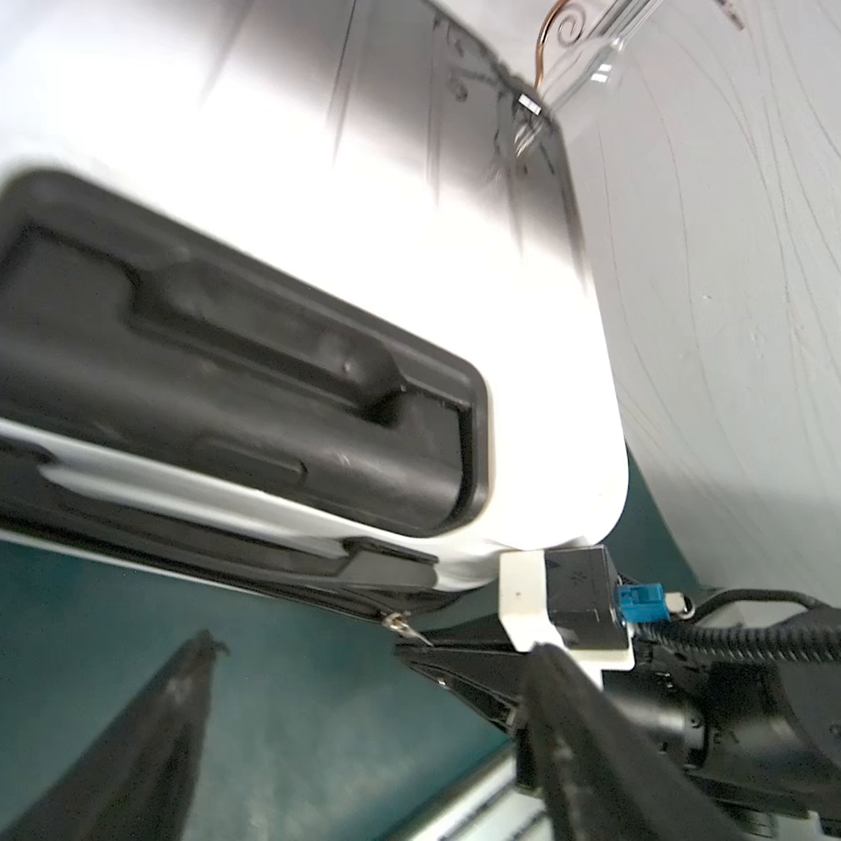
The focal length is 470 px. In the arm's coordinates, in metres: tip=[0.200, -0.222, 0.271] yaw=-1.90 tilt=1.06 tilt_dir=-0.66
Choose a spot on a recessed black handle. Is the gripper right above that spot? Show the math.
Recessed black handle: at (214, 365)
Going straight down, the gripper lands at: (301, 681)
Offset right in the picture ≈ -0.035 m
Offset up in the picture ≈ 0.083 m
Picture right, in the arm's axes = (cos(yaw), sin(yaw)) = (cos(-1.90), sin(-1.90)) = (-0.323, -0.946)
Picture up, in the arm's axes = (-sin(yaw), cos(yaw)) = (0.946, -0.323)
Move = offset right × picture right + offset up × picture up = -0.035 × (-0.323, -0.946) + 0.083 × (0.946, -0.323) = (0.090, 0.006) m
New position = tip + move = (0.200, -0.222) + (0.090, 0.006) = (0.290, -0.216) m
Distance to move = √(0.090² + 0.006²) = 0.090 m
Lined up (within 0.02 m)? 0.090 ≥ 0.02, so no
